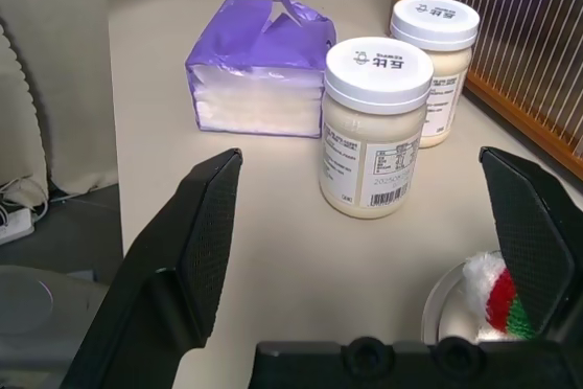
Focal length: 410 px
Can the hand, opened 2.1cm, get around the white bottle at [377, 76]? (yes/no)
no
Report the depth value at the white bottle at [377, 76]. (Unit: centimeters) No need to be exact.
I'd estimate 20cm.
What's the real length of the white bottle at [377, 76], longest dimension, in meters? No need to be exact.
It's about 0.10m long.
